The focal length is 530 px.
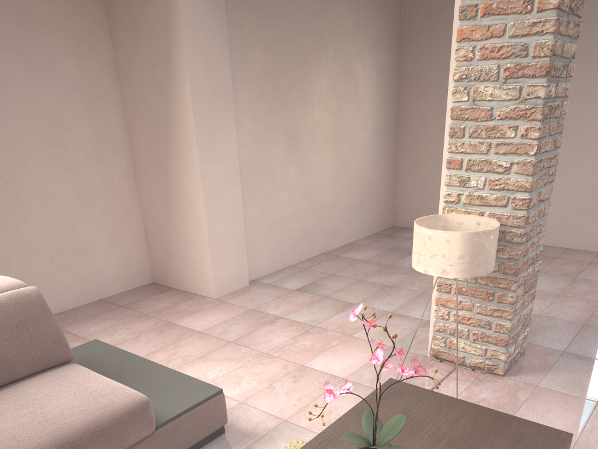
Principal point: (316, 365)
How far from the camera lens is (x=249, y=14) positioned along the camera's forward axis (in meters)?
3.76

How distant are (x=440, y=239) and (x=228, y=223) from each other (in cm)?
213

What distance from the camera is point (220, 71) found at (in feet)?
11.8

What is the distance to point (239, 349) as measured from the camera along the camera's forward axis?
10.7ft

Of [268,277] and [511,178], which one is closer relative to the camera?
[511,178]

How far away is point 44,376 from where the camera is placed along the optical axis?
2.14 metres

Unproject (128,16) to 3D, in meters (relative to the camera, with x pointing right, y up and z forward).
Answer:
(-1.25, 2.32, 3.52)

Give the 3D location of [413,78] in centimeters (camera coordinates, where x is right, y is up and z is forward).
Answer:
(98, 294, 541)

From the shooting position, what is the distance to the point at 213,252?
3957mm

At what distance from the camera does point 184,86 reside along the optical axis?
3.46m

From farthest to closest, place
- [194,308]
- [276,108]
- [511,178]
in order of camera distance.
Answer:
1. [276,108]
2. [194,308]
3. [511,178]

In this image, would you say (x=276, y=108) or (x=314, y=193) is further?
(x=314, y=193)

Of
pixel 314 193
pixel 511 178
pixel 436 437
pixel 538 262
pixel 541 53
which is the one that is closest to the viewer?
pixel 436 437

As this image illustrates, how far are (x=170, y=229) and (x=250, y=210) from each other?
2.14 feet

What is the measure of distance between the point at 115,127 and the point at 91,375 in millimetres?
2563

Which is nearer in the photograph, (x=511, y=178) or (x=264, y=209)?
(x=511, y=178)

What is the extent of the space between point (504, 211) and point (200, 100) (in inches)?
86.8

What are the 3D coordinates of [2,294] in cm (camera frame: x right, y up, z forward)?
(-127, 29, 215)

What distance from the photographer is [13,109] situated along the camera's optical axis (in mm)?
3326

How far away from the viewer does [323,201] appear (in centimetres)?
500

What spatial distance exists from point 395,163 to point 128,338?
379 cm

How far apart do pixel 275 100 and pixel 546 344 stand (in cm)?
278

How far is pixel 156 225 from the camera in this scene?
4.18 meters
